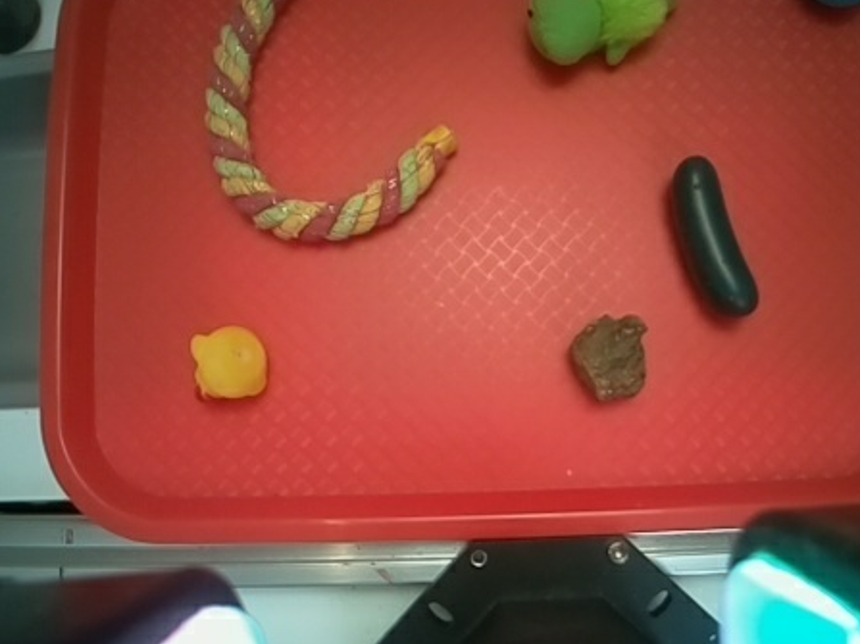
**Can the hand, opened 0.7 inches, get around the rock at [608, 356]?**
No.

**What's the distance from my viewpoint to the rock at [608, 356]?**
Roughly 25.1 centimetres.

